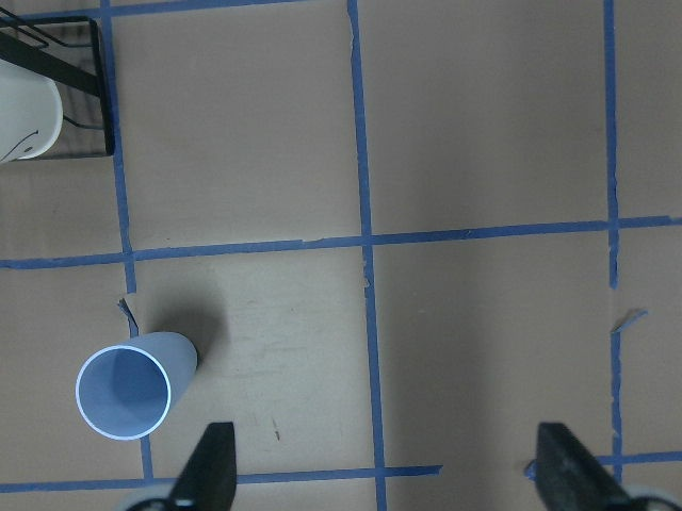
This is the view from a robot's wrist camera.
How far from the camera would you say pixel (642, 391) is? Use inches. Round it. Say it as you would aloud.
nineteen inches
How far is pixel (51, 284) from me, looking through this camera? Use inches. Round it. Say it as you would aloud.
twenty inches
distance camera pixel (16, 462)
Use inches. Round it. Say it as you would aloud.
twenty inches
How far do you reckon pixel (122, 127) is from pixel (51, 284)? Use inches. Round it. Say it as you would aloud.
seven inches
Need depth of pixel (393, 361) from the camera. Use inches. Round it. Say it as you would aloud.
twenty inches
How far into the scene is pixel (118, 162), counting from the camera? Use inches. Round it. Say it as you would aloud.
nineteen inches
